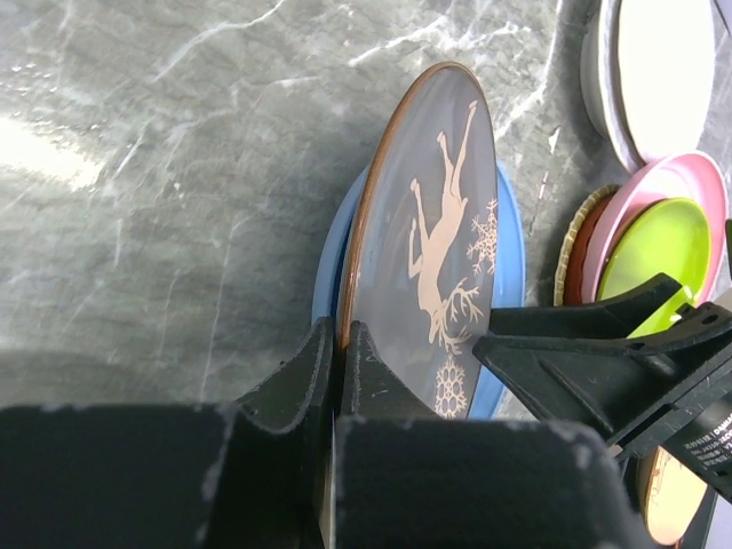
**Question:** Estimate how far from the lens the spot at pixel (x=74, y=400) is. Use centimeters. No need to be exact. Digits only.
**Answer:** 18

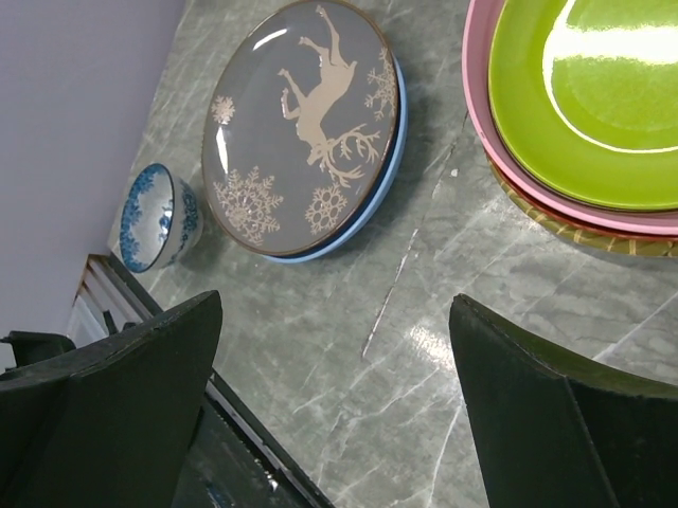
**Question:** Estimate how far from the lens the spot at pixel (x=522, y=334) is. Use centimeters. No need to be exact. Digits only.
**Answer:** 10

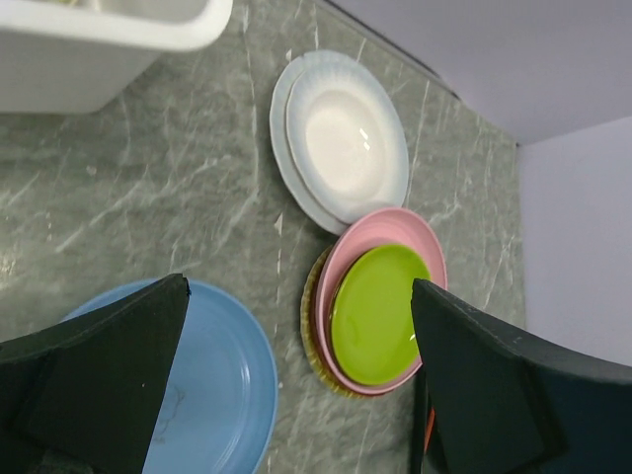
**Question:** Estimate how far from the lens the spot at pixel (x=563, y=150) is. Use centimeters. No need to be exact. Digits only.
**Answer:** 79

